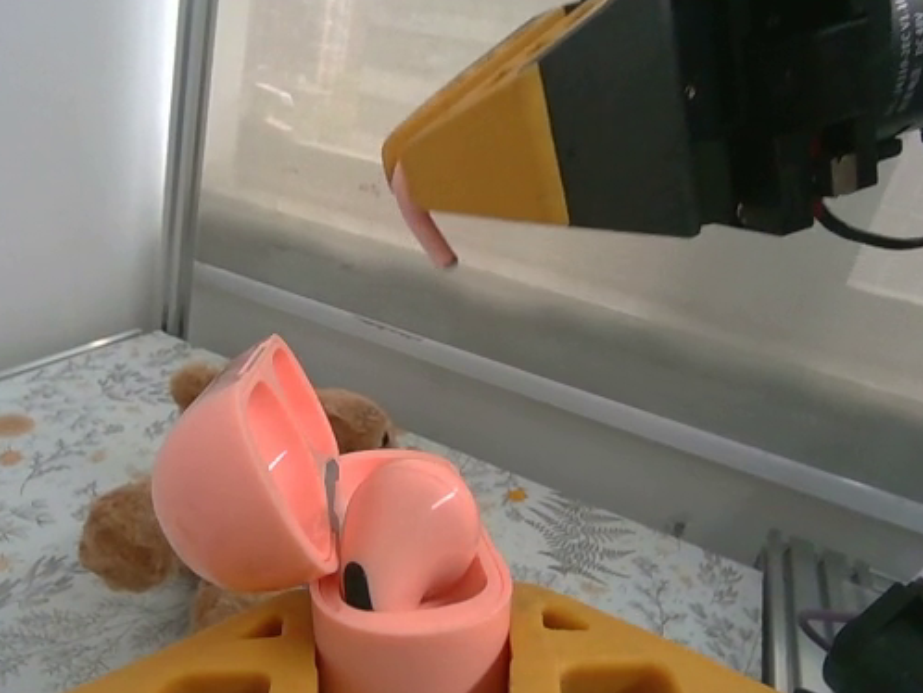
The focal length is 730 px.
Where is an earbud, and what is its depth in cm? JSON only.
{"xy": [412, 519], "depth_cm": 7.5}
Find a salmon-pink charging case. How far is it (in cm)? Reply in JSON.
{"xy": [254, 486], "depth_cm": 7.1}
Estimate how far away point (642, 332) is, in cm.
76.0
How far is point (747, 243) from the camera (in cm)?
69.7
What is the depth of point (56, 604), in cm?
46.1
